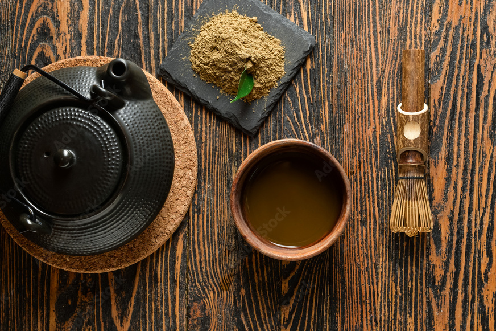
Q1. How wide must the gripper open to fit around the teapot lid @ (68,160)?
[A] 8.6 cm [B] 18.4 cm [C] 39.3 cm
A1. A

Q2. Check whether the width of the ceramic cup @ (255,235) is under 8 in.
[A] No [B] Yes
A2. B

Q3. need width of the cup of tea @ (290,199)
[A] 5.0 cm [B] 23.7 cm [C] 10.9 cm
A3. C

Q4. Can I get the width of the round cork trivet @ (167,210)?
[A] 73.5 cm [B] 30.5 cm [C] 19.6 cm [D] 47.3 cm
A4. C

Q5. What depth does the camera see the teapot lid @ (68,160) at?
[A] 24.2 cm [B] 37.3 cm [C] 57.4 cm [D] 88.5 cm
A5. B

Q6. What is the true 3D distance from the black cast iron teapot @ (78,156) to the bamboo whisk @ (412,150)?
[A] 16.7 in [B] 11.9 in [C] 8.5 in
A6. B

